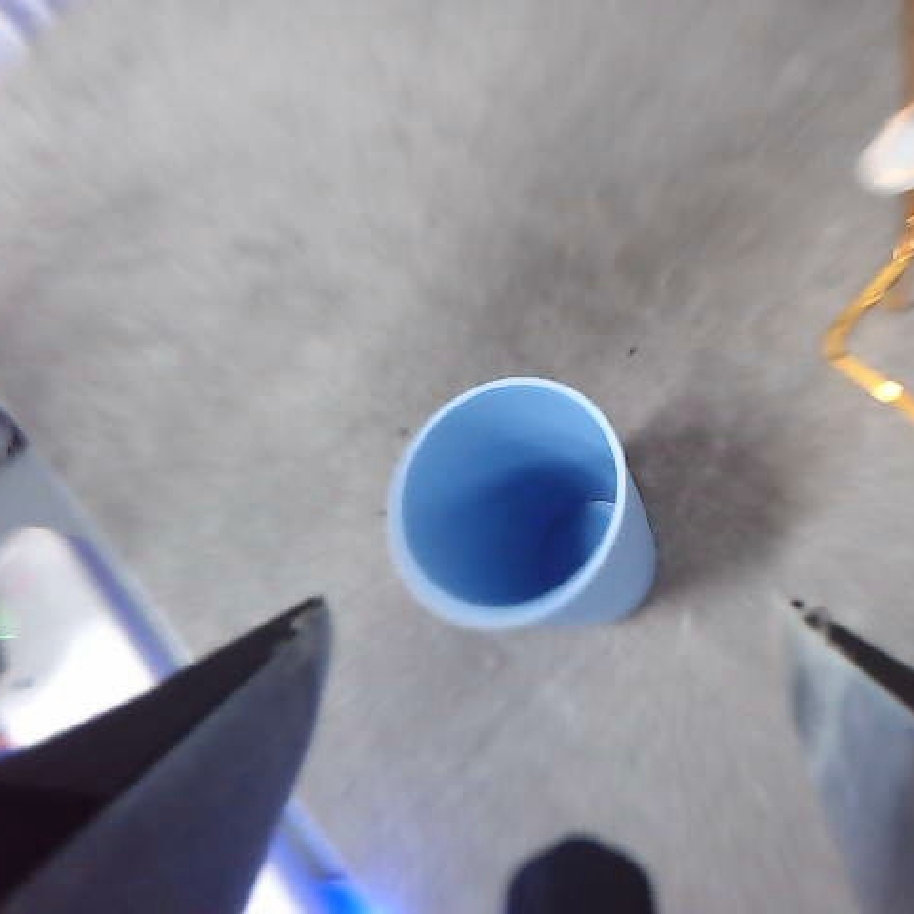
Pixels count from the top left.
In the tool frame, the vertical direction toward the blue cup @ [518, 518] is down.
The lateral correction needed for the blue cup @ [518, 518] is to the left.
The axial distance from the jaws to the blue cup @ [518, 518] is 21.5 cm.
